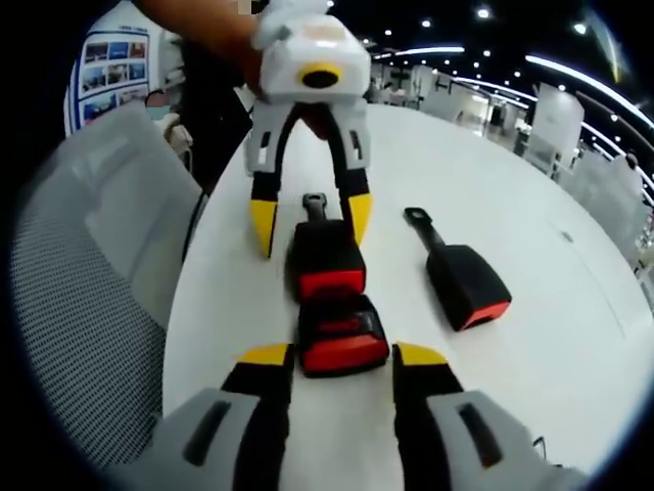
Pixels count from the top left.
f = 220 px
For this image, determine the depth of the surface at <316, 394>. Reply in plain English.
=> From the lens, the surface at <316, 394> is about 10.6 centimetres away.
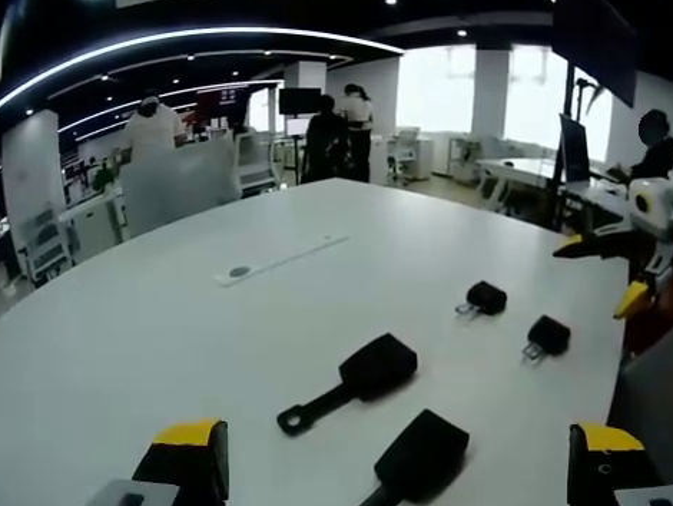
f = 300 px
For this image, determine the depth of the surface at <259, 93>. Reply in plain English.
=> From the lens, the surface at <259, 93> is about 635.9 centimetres away.
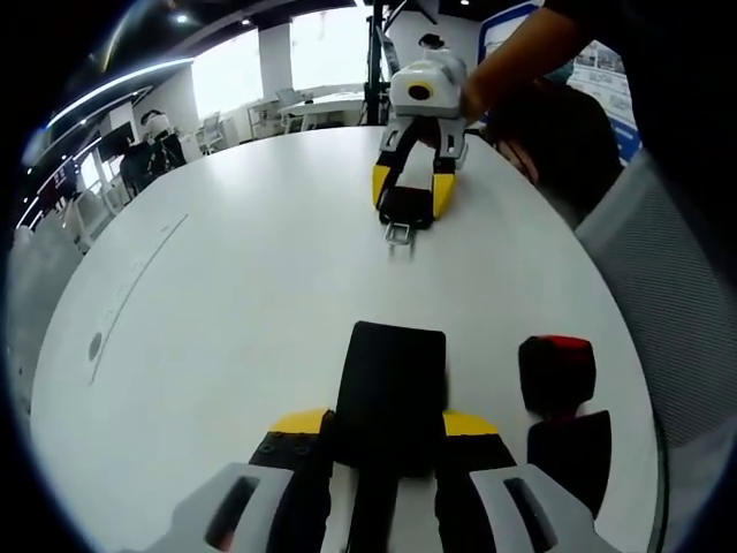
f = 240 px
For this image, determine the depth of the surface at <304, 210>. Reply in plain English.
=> From the lens, the surface at <304, 210> is about 26.6 centimetres away.
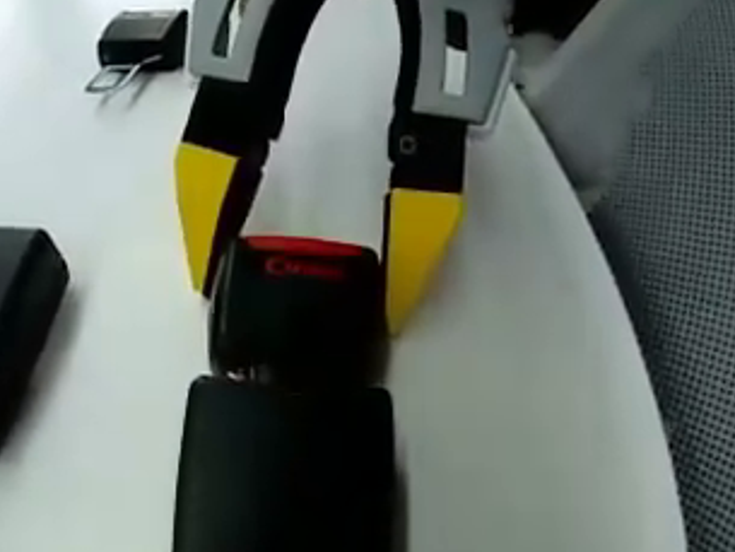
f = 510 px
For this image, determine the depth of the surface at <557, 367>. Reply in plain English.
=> From the lens, the surface at <557, 367> is about 17.1 centimetres away.
